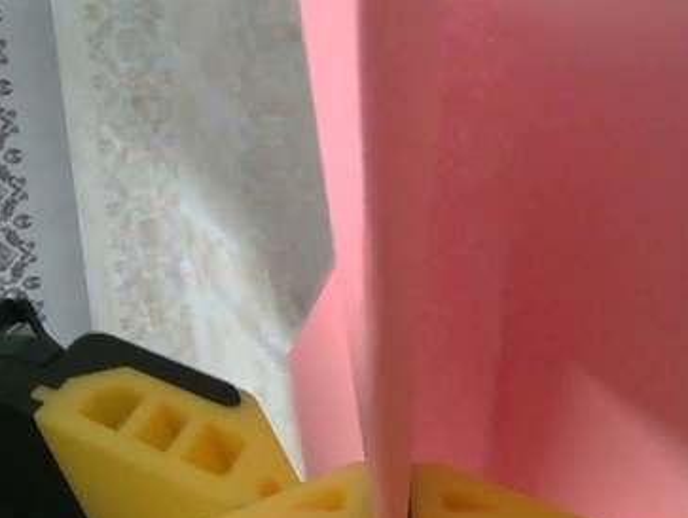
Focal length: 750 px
[INFO] farther from camera (the spot at [579, 141] vs the spot at [461, 374]): spot at [461, 374]
[INFO] the spot at [467, 63] depth estimate (millimeters): 120
[INFO] dist the spot at [632, 329] to the spot at [514, 133] (millimeters): 34
[INFO] true distance the spot at [467, 63] to the spot at [461, 374] (millimeters): 55
